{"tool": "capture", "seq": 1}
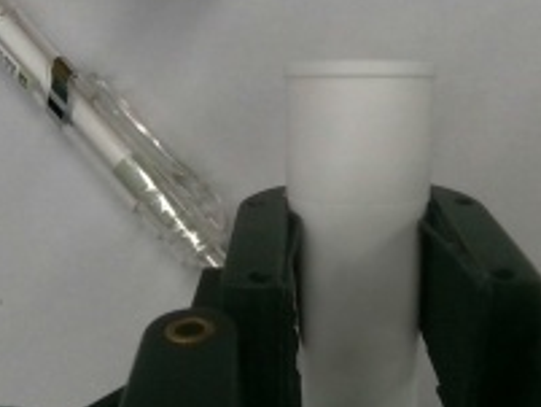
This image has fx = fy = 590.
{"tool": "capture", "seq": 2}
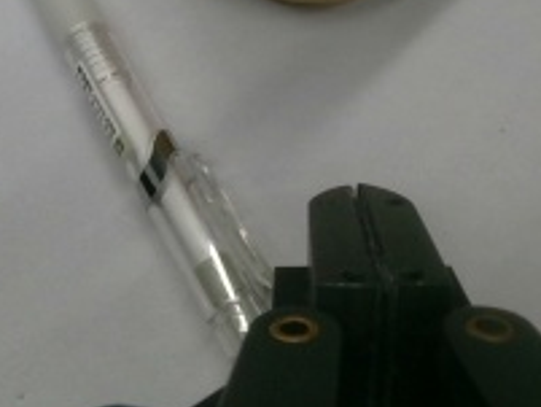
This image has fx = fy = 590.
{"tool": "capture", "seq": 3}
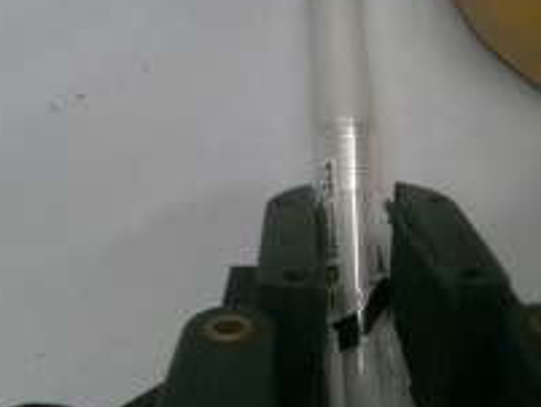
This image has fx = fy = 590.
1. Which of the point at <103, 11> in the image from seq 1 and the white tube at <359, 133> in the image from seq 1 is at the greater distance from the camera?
The point at <103, 11> in the image from seq 1 is further away.
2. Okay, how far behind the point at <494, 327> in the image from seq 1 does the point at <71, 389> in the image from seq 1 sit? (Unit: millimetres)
It's 59 mm deeper.
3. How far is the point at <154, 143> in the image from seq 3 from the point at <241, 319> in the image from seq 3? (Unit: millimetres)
It's about 61 mm.
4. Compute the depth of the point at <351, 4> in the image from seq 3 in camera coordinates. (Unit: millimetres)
I'd estimate 125 mm.
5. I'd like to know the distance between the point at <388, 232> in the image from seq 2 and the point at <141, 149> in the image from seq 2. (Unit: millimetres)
Approximately 54 mm.
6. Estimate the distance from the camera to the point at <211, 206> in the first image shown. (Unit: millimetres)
That's 133 mm.
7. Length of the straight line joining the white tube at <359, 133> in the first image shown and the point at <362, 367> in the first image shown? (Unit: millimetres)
Close to 35 mm.
